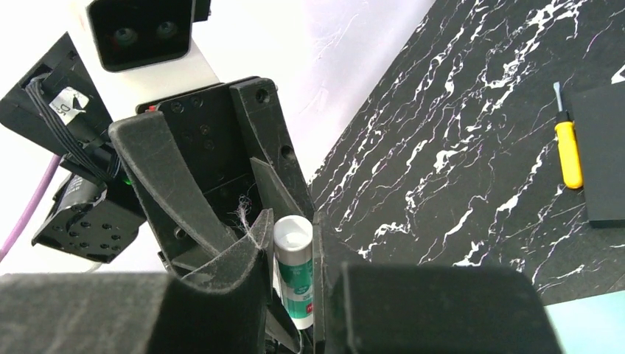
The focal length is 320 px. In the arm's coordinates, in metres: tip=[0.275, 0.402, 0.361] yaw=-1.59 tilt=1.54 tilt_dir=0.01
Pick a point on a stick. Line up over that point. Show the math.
Stick: pixel (295, 273)
Going straight down, the gripper lands at: (530, 330)
Gap right in the picture ≈ -0.004 m
Gap up in the picture ≈ -0.025 m (as if seen from straight overhead; perspective puts the point's pixel above the landing spot)
Picture right, in the arm's axes = (cos(yaw), sin(yaw)) = (cos(-1.59), sin(-1.59)) = (-0.019, -1.000)
Picture up, in the arm's axes = (-sin(yaw), cos(yaw)) = (1.000, -0.019)
Move = gap right × picture right + gap up × picture up = -0.004 × (-0.019, -1.000) + (-0.025) × (1.000, -0.019) = (-0.025, 0.004) m
Target = tip + move = (0.275, 0.402) + (-0.025, 0.004) = (0.250, 0.406) m
Length of the move = √((-0.025)² + 0.004²) = 0.025 m
Lined up already (within 0.02 m)? 0.025 ≥ 0.02, so no
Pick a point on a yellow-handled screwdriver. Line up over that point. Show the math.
Yellow-handled screwdriver: pixel (567, 151)
Going straight down, the gripper lands at: (530, 330)
Gap right in the picture ≈ 0.114 m
Gap up in the picture ≈ 0.168 m
Picture right, in the arm's axes = (cos(yaw), sin(yaw)) = (cos(-1.59), sin(-1.59)) = (-0.019, -1.000)
Picture up, in the arm's axes = (-sin(yaw), cos(yaw)) = (1.000, -0.019)
Move = gap right × picture right + gap up × picture up = 0.114 × (-0.019, -1.000) + 0.168 × (1.000, -0.019) = (0.166, -0.117) m
Target = tip + move = (0.275, 0.402) + (0.166, -0.117) = (0.441, 0.285) m
Length of the move = √(0.166² + (-0.117)²) = 0.203 m
Lined up already (within 0.02 m)? 0.203 ≥ 0.02, so no
